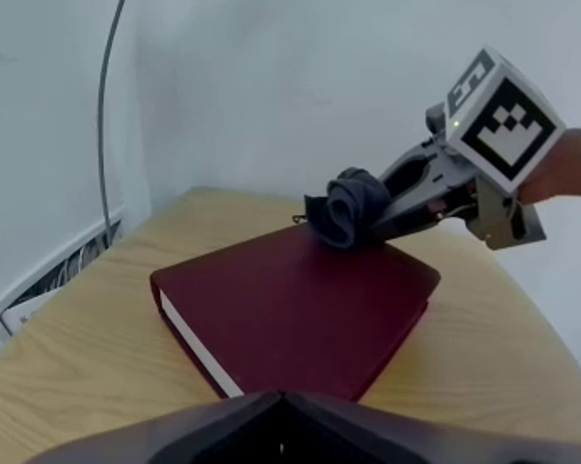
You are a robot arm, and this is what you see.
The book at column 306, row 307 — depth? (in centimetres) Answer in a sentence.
In camera coordinates, the book at column 306, row 307 has a depth of 15.5 centimetres.
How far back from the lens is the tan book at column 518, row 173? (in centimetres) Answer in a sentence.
I can't answer that: there isn't a tan book in the photo.
